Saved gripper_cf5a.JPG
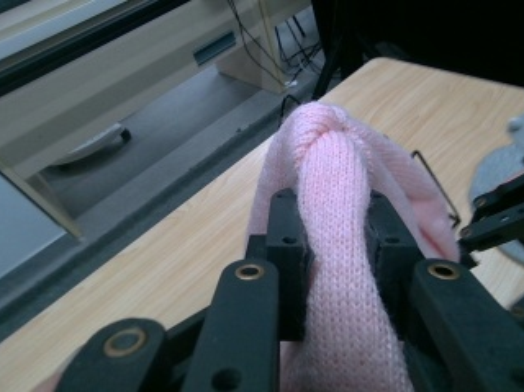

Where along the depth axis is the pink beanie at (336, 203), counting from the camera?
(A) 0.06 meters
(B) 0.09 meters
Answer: B
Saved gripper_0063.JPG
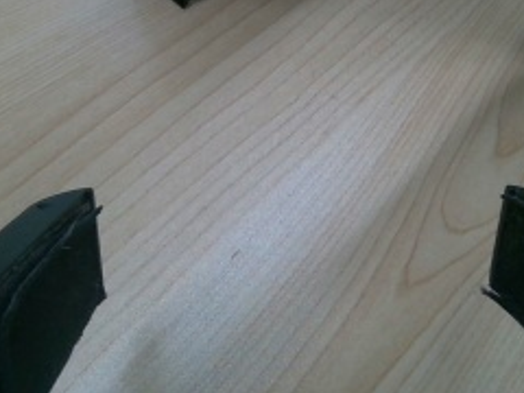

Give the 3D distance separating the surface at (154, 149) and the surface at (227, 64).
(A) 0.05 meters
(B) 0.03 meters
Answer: A
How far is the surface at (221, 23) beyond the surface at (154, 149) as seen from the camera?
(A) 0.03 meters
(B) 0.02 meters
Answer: A
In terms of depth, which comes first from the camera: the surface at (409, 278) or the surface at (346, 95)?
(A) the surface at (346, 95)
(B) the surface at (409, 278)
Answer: B
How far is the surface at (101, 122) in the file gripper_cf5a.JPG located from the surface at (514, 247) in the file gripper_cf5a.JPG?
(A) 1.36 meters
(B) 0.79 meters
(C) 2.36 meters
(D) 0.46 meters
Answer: A
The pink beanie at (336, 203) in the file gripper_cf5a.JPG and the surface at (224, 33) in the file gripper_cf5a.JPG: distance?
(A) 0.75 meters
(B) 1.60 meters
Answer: B
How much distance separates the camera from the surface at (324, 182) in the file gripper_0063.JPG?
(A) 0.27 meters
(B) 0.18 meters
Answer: B
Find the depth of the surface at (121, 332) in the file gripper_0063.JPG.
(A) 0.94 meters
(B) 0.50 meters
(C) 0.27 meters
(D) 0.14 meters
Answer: D
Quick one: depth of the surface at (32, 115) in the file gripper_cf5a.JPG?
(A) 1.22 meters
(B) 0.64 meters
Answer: A
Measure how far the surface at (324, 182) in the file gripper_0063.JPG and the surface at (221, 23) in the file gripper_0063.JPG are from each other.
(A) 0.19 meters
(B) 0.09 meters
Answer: B
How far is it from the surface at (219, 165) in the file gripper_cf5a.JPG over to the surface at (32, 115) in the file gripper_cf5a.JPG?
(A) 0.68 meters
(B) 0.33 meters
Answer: A
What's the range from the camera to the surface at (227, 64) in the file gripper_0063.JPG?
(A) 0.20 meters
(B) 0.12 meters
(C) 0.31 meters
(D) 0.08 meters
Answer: A
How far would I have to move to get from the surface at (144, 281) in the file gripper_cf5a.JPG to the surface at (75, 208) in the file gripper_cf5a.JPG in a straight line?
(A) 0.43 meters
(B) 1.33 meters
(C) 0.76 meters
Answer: B
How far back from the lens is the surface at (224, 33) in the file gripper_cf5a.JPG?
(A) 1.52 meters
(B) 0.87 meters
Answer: A
